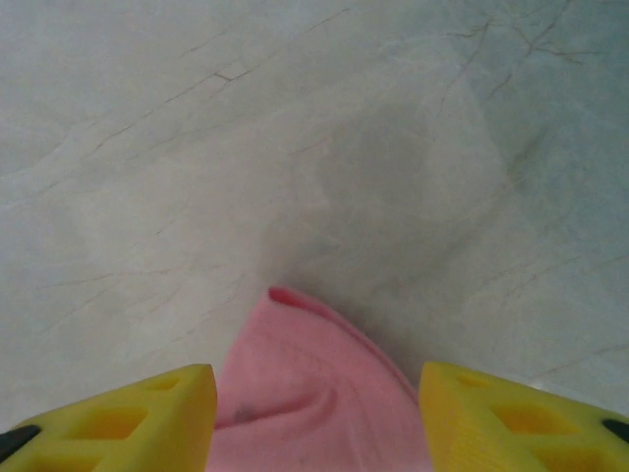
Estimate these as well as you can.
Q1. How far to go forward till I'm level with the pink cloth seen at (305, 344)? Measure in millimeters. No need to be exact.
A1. 32 mm.

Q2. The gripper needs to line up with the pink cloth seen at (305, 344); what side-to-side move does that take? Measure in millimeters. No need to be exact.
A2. Left: 3 mm.

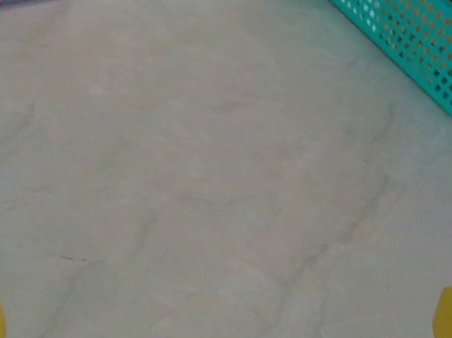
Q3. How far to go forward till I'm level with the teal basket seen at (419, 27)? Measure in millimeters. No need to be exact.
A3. 370 mm.

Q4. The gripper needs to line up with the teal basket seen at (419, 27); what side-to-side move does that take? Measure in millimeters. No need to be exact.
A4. Right: 205 mm.

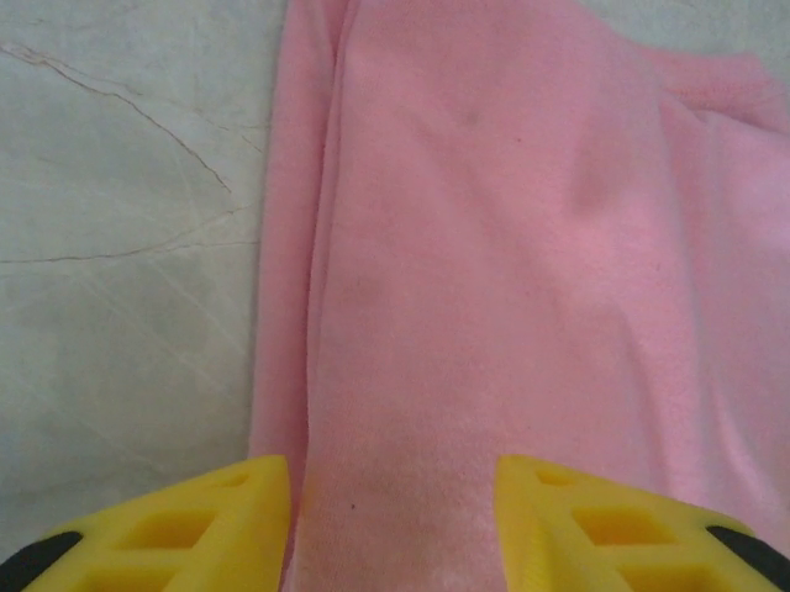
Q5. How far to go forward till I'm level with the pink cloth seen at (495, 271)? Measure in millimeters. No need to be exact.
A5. 53 mm.

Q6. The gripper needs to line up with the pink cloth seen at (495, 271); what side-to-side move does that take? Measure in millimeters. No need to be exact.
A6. Right: 29 mm.

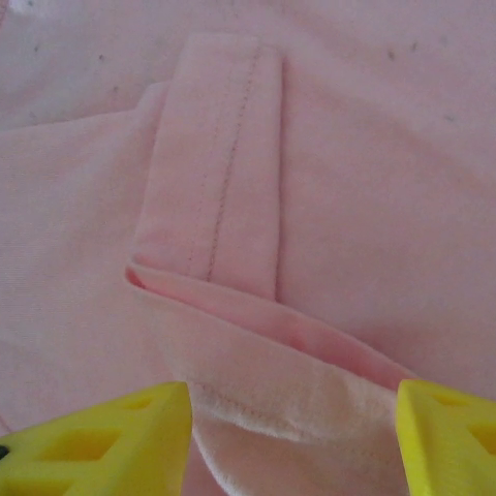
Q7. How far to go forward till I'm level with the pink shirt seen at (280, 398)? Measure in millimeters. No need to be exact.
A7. 7 mm.

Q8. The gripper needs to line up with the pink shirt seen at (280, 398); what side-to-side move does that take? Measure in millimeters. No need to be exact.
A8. Left: 3 mm.

